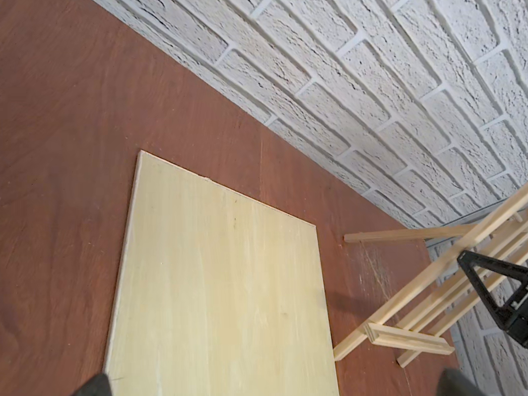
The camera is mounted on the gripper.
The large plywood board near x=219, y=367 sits 28 centimetres from the gripper's fingertips.
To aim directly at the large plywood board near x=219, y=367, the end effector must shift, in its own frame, down.
